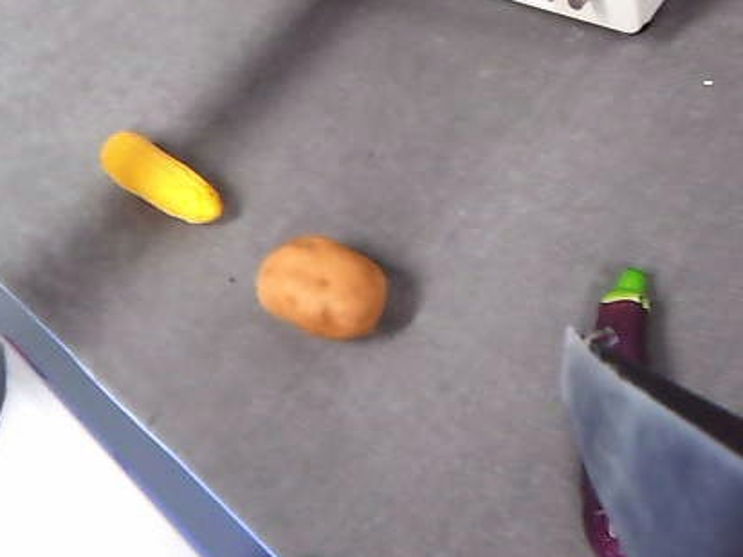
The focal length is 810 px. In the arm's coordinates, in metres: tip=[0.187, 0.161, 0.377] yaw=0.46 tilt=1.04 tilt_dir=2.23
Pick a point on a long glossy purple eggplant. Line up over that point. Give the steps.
Long glossy purple eggplant: pixel (623, 328)
Spot straight below the gripper: below the image
Gap right in the image ≈ 0.082 m
Gap up in the image ≈ 0.150 m
Image right, in the arm's axes = (cos(yaw), sin(yaw)) = (cos(0.46), sin(0.46)) = (0.896, 0.444)
Image up, in the arm's axes = (-sin(yaw), cos(yaw)) = (-0.444, 0.896)
Move = gap right * image right + gap up * image up = 0.082 * (0.896, 0.444) + 0.150 * (-0.444, 0.896) = (0.007, 0.171) m
New position = tip + move = (0.187, 0.161) + (0.007, 0.171) = (0.194, 0.332) m
Length of the move = sqrt(0.007^2 + 0.171^2) = 0.171 m
Lined up already (within 0.02 m)? 0.171 >= 0.02, so no
